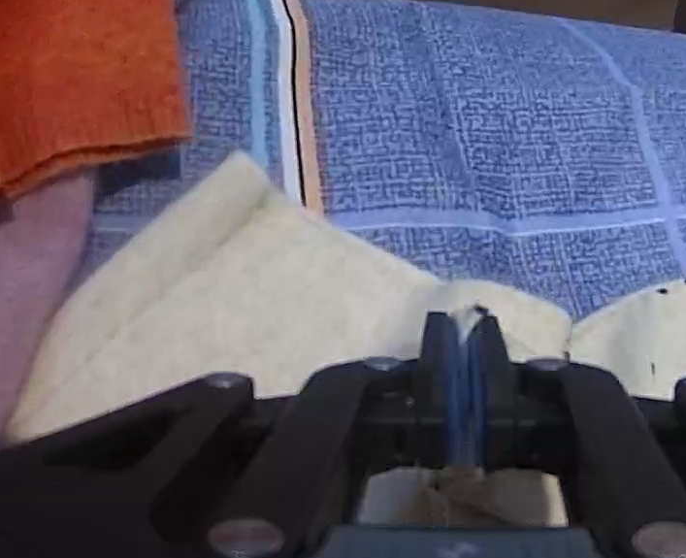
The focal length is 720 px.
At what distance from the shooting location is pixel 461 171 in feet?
0.87

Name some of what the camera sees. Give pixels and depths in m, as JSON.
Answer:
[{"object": "orange sweater", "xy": [31, 0], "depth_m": 0.197}, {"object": "blue checked bedspread", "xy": [545, 133], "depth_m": 0.281}]

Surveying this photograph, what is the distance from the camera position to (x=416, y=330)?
0.21 m

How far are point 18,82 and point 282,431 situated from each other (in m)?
0.15

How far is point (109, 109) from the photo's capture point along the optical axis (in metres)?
0.20

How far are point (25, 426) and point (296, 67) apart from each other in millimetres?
165

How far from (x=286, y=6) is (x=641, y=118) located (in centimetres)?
16.3

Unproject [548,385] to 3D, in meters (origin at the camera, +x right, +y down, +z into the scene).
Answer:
(0.030, 0.016, 0.103)

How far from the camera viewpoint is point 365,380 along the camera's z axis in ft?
0.34

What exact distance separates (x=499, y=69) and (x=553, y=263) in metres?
0.09

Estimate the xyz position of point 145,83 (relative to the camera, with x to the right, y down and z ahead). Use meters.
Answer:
(-0.061, -0.057, 0.208)

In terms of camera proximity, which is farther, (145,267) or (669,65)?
(669,65)

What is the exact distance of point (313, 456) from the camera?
78 millimetres

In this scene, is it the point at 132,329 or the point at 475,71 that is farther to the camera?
the point at 475,71

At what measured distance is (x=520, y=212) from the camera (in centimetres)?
26.4

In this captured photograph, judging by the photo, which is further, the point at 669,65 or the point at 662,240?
the point at 669,65

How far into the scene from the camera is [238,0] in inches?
11.08

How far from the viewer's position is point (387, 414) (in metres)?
0.10
